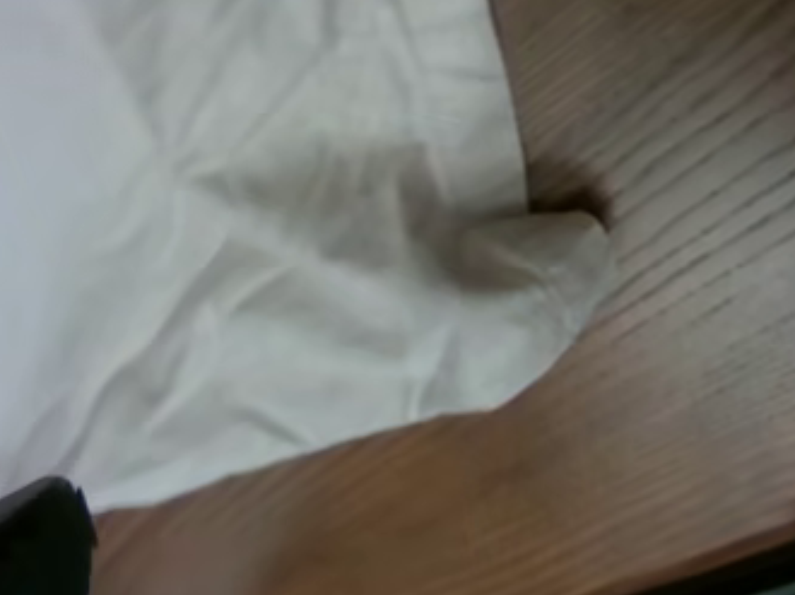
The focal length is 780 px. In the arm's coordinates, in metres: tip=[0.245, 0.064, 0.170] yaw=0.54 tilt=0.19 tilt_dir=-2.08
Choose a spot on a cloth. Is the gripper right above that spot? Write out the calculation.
Cloth: at (119, 246)
Going straight down, the gripper lands at: (551, 64)
Offset right in the picture: about -0.171 m
Offset up in the picture: about -0.087 m
Picture right, in the arm's axes = (cos(yaw), sin(yaw)) = (cos(0.54), sin(0.54)) = (0.858, 0.514)
Picture up, in the arm's axes = (-sin(yaw), cos(yaw)) = (-0.514, 0.858)
Move = offset right * picture right + offset up * picture up = -0.171 * (0.858, 0.514) + (-0.087) * (-0.514, 0.858) = (-0.102, -0.163) m
Goal = tip + move = (0.245, 0.064) + (-0.102, -0.163) = (0.143, -0.099) m
Length of the move = sqrt((-0.102)^2 + (-0.163)^2) = 0.192 m
Lined up (within 0.02 m)? 0.192 >= 0.02, so no
